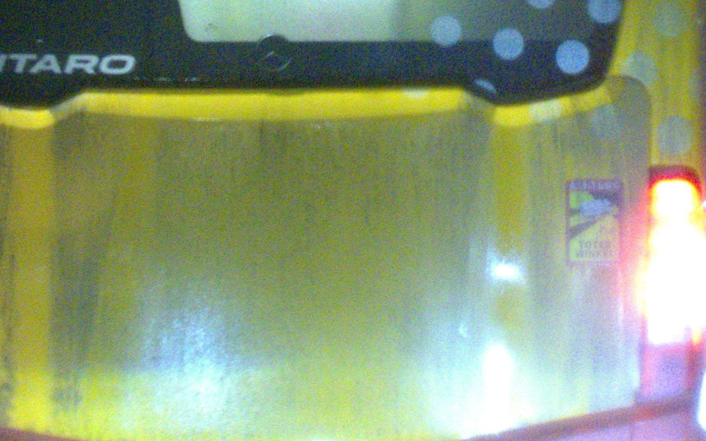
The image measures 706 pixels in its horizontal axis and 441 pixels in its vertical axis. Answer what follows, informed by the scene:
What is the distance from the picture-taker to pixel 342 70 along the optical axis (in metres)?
5.36

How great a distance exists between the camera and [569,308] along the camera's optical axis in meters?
5.37

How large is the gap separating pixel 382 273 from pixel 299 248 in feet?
0.80

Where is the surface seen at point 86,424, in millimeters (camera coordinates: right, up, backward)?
(-751, -571, -5382)

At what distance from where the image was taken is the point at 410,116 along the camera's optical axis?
5.36 meters

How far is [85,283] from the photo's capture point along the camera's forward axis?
5.38 m

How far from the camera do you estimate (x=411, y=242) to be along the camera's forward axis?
5.35 metres

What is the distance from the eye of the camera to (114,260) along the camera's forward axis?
5.39 m

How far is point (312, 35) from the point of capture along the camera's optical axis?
5387mm

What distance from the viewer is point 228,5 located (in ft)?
17.4

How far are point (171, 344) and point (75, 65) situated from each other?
32.6 inches

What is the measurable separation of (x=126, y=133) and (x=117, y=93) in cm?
12

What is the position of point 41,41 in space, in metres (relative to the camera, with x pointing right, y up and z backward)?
(-0.87, 0.50, -5.38)

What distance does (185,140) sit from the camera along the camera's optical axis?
17.6 ft

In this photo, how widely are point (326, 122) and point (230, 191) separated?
33cm

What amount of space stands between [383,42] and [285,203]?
0.53m

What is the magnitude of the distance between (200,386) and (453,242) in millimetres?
821

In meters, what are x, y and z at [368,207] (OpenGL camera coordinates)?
(0.04, 0.04, -5.34)
